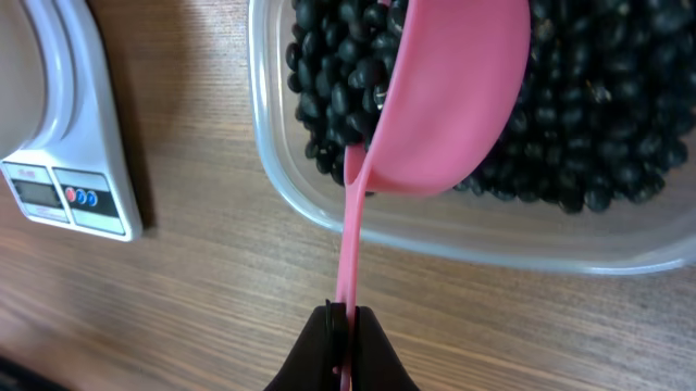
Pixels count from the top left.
In camera coordinates, the surface at (87, 63) has a depth of 0.240 m.
The distance from the camera to the surface at (325, 319) comes out to 0.080 m.
The range from the camera to the surface at (136, 100) is 0.262 m.
Seen from the camera, of the surface at (248, 179) and the surface at (90, 257) the further one is the surface at (90, 257).
In camera coordinates, the surface at (115, 250) has a depth of 0.327 m.
The z-distance from the camera to the surface at (533, 153) is 0.141 m.
